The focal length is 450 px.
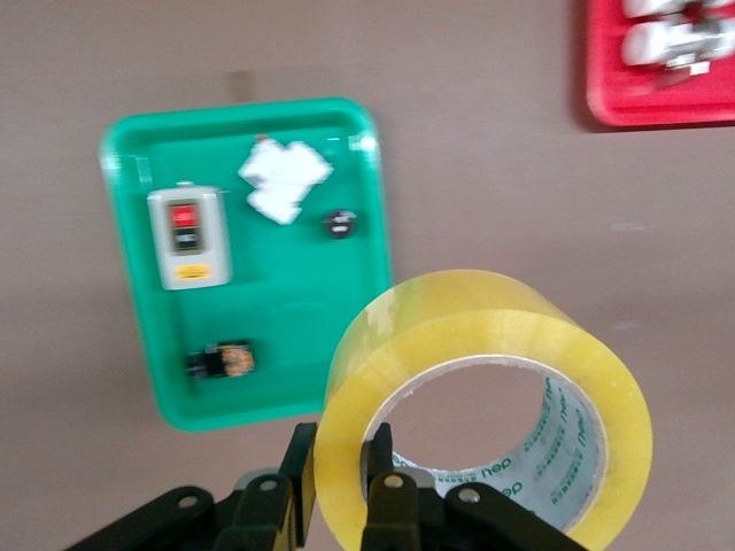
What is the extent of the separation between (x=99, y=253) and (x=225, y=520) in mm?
443

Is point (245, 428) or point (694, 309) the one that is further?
point (694, 309)

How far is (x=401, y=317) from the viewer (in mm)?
143

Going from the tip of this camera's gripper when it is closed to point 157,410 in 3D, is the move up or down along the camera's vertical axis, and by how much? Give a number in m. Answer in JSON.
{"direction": "down", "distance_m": 0.086}

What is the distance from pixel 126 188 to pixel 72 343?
0.184 m

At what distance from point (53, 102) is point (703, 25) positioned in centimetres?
67.7

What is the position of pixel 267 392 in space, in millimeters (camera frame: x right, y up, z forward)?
(-121, -129, 515)

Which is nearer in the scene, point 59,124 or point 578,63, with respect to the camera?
point 59,124

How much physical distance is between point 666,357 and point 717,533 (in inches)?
11.94

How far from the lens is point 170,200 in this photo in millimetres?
417

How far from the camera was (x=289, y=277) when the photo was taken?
496 millimetres

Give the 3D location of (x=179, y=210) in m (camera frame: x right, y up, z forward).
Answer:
(-0.181, 0.066, 0.419)

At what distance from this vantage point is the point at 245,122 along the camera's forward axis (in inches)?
17.40

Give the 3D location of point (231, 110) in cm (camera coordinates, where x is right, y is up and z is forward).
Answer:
(-13.8, 16.7, 43.6)

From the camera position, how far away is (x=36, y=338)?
471 mm

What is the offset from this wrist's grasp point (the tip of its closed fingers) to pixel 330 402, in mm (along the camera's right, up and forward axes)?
(-2, 25, -28)

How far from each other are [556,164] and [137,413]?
56.1 centimetres

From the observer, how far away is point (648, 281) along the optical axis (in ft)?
1.850

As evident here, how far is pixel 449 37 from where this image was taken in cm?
47.5

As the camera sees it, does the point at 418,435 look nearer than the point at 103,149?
No

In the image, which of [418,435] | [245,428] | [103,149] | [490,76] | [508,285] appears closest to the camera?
[508,285]

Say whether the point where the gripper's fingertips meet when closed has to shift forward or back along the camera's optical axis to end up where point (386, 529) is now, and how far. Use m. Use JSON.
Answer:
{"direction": "back", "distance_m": 0.073}

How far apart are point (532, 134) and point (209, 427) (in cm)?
49.2

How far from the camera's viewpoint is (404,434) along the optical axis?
21.82 inches

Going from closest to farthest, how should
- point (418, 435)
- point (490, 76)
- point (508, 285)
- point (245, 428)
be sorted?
point (508, 285) → point (490, 76) → point (245, 428) → point (418, 435)

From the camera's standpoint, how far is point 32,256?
0.456 meters

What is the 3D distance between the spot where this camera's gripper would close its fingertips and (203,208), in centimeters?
32.7
